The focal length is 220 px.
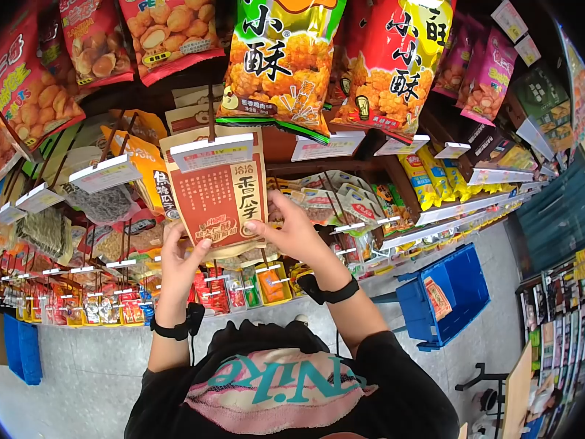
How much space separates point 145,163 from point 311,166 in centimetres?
44.5

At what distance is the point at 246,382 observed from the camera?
0.237 m

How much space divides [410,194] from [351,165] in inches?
7.99

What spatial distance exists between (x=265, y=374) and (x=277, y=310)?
3.908 ft

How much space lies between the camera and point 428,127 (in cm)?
34.6

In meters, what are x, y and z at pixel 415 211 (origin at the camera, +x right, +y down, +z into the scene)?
(0.325, -0.022, 0.527)

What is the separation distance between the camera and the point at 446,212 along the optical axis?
559 millimetres

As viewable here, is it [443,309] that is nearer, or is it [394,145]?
[394,145]

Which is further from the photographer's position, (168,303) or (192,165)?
(168,303)

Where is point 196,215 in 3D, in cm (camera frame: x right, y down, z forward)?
(-13.5, -0.6, 29.5)

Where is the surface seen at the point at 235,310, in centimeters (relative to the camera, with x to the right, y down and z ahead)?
(-32.3, 51.6, 116.8)

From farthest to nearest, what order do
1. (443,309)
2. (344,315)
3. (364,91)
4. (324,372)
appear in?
(443,309) → (344,315) → (324,372) → (364,91)

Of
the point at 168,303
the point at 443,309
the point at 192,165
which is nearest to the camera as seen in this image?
the point at 192,165

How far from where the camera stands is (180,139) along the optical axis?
0.238 metres

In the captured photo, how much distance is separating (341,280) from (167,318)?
30.2 cm

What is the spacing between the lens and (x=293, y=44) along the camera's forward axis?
110 millimetres

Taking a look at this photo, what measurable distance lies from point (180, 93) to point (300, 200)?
0.403 metres

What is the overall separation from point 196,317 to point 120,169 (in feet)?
1.044

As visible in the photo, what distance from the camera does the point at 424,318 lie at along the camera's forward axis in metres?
0.876

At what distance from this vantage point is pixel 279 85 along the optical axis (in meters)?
0.135

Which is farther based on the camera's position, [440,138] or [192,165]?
[440,138]

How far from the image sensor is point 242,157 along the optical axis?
0.227 metres

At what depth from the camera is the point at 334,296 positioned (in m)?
0.367
